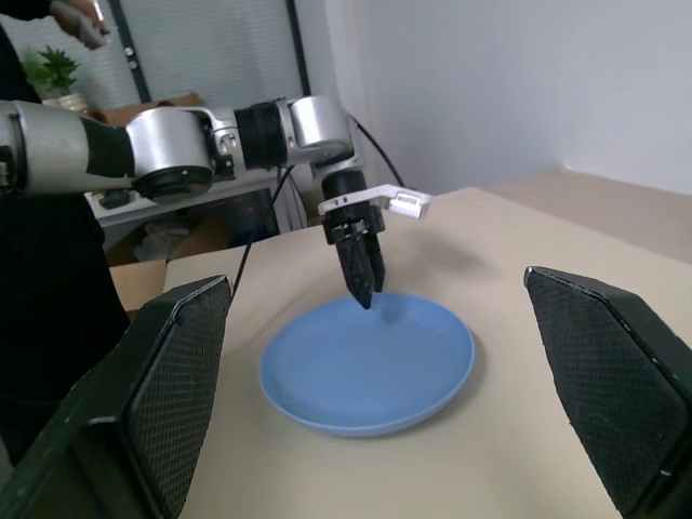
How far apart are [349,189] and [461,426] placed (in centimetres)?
24.6

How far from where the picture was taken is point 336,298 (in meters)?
0.504

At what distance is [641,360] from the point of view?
64mm

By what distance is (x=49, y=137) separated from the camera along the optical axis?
0.997 ft

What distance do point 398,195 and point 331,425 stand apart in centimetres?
22.9

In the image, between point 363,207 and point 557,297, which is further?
point 363,207

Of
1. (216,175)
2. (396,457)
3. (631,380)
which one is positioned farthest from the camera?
(216,175)

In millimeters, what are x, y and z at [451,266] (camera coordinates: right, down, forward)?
(138, 12, 529)

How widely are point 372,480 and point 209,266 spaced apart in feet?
1.499

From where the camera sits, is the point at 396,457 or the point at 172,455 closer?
the point at 172,455

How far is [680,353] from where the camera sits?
62 millimetres

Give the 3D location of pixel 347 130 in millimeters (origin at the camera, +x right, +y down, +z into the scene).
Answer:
(7, -125, 419)

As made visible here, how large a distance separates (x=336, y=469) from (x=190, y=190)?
0.257m

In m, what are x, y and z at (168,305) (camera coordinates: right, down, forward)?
(-0.030, 0.008, 0.073)

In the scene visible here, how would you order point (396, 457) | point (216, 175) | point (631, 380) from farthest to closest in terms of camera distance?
point (216, 175) → point (396, 457) → point (631, 380)

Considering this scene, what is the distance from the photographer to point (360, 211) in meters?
0.429

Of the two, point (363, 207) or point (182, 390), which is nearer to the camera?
point (182, 390)

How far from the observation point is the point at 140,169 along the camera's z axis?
35.6 cm

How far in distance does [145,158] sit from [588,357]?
0.363m

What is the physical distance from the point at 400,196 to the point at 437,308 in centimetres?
11.7

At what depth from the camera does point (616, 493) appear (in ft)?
0.229

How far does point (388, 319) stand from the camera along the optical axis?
0.435 meters

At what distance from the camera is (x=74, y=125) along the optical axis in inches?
12.63
